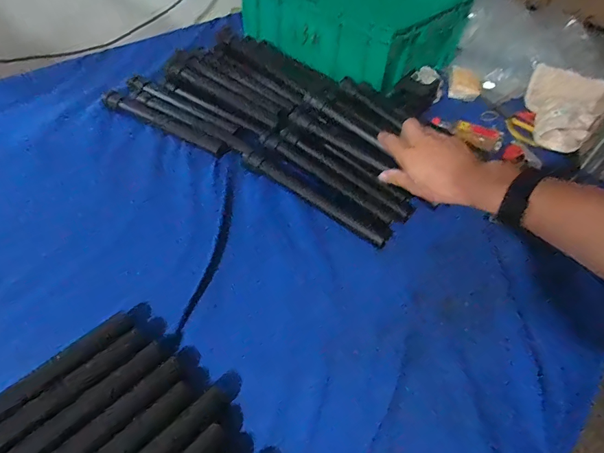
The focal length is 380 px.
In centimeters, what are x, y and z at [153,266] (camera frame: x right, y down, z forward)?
(-18.4, 5.0, 47.6)

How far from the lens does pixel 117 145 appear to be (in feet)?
2.08

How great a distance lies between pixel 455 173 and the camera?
17.68 inches

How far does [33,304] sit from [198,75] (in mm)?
462

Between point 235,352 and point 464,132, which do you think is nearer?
point 235,352

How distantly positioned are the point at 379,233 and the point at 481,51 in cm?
60.3

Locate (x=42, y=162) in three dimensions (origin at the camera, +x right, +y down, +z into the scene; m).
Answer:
(-0.410, -0.101, 0.608)

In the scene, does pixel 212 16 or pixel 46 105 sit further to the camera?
pixel 212 16

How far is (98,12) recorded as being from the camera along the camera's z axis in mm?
1011

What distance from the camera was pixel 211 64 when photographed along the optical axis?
0.72 meters

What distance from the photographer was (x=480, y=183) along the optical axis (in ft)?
1.42

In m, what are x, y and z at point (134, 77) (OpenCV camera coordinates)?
(-0.317, -0.282, 0.729)

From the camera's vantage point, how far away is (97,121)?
2.161 feet

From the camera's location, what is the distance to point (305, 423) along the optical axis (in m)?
0.37

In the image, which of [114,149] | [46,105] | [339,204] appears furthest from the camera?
[46,105]

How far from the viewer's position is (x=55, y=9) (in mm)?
972

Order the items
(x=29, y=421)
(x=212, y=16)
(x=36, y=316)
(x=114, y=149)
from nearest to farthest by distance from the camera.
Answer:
(x=29, y=421) < (x=36, y=316) < (x=114, y=149) < (x=212, y=16)

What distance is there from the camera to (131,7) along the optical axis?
1.04 meters

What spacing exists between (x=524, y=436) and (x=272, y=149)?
482 mm

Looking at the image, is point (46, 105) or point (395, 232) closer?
point (395, 232)

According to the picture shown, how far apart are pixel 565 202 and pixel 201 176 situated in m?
0.47

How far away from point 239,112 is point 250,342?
15.92 inches

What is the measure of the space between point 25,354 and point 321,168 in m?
0.43
